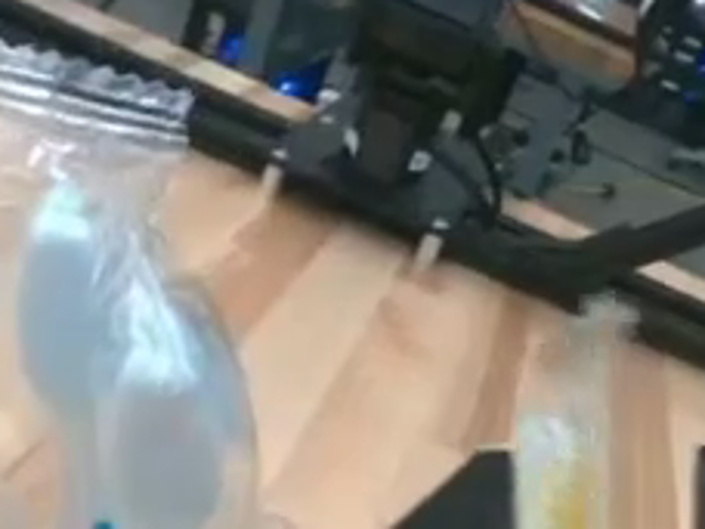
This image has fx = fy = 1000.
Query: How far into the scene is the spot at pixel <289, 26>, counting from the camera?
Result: 2057 mm
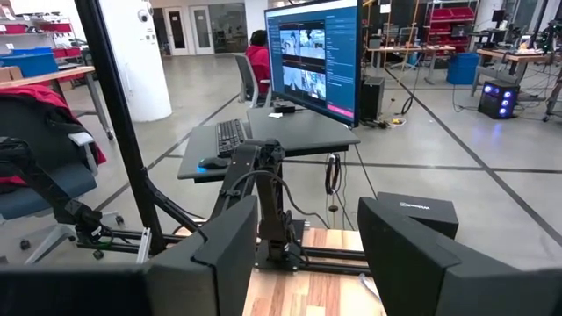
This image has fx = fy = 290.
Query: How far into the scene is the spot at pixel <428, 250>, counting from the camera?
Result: 64 mm
